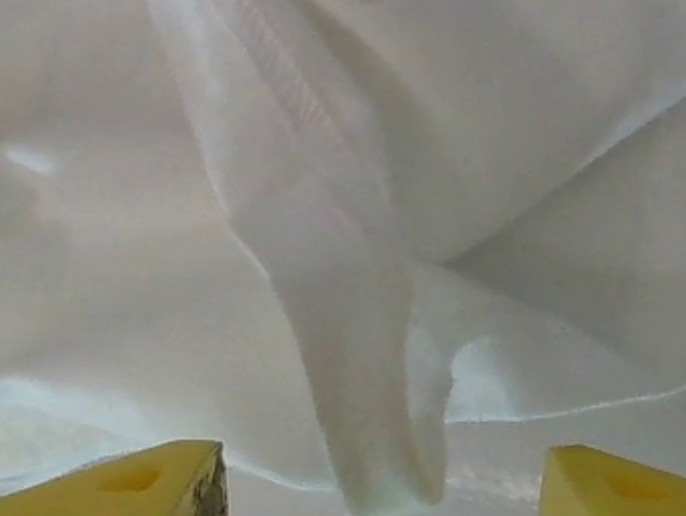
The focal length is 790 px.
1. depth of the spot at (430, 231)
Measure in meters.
0.127 meters
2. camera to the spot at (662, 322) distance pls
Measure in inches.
5.1 inches
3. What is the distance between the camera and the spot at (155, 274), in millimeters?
135 millimeters
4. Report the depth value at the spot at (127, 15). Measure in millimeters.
159 millimeters
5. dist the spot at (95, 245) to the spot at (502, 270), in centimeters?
7.2 centimeters
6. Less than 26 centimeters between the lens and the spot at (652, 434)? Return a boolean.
true
